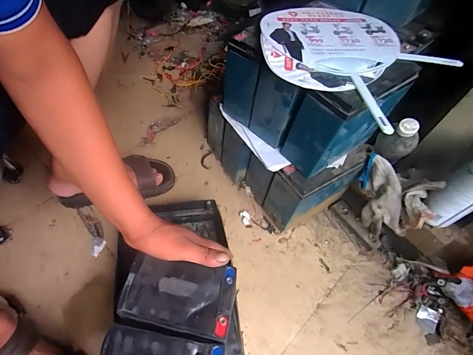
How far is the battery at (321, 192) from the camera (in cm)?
62.2
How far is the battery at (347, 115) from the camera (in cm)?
50.0
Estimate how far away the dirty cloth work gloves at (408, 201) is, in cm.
56.3
